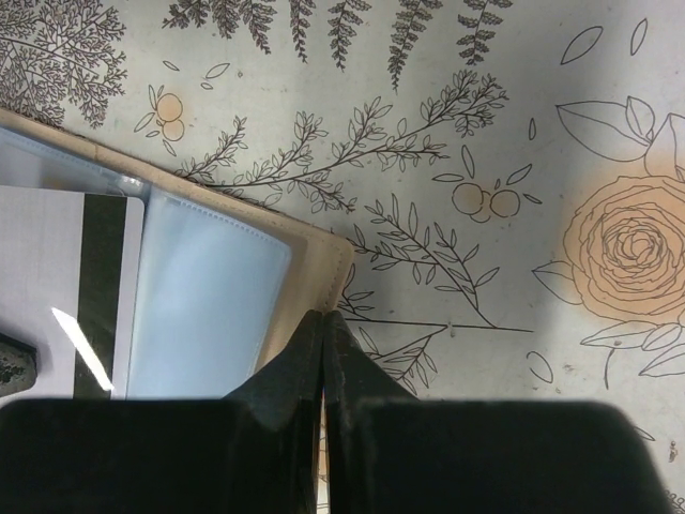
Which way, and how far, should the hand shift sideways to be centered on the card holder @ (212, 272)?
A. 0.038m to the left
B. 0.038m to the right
A
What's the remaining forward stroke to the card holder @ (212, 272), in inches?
0.7in
